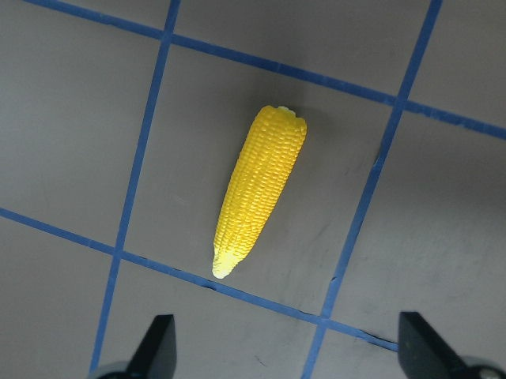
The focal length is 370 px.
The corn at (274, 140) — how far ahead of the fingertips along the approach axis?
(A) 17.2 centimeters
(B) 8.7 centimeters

A

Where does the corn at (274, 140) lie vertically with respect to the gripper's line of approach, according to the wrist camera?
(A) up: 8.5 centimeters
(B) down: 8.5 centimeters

A

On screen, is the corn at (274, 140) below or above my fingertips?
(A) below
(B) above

B

